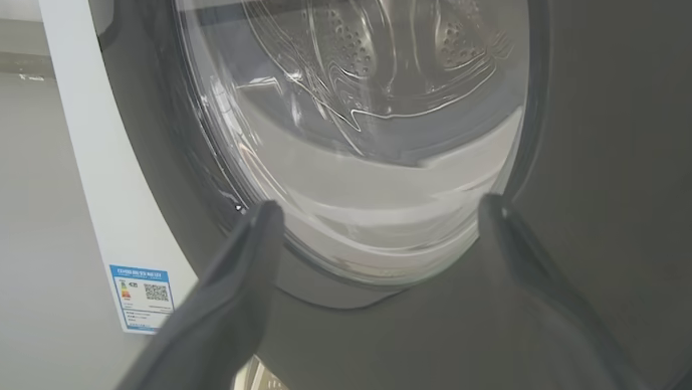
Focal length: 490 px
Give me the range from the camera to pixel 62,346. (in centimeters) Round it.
66 centimeters
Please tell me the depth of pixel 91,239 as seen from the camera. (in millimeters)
813 millimeters
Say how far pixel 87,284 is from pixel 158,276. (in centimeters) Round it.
21 centimeters
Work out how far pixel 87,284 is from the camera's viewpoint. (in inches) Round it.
29 inches
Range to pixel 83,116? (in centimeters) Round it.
48 centimeters
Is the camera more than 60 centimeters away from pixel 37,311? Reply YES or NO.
YES
